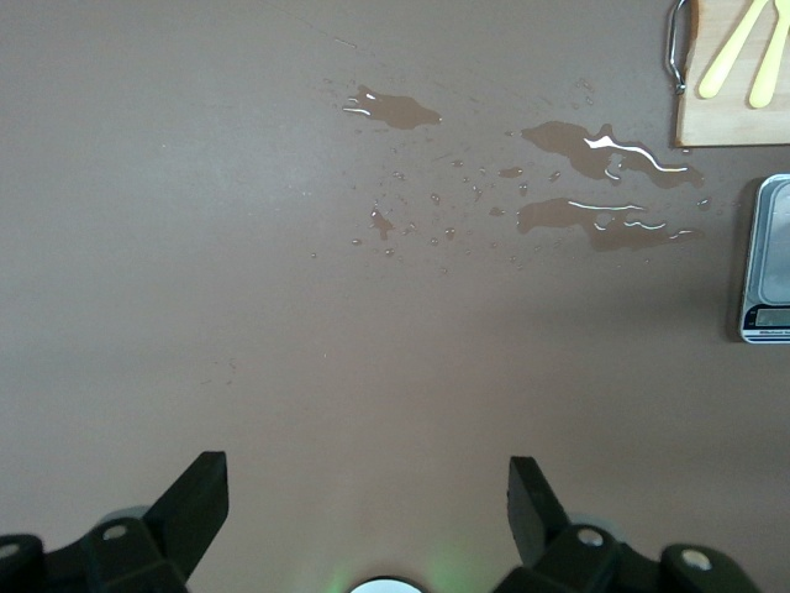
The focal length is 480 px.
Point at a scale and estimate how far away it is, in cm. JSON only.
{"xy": [767, 289], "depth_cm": 55.8}
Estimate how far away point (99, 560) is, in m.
0.099
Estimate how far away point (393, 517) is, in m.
0.687
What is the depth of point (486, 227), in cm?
59.1
